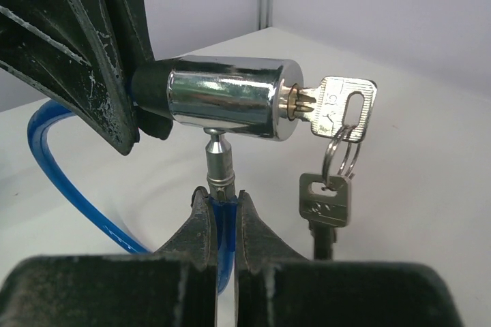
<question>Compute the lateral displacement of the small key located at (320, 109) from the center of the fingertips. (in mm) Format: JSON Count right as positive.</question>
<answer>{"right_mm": 28}</answer>
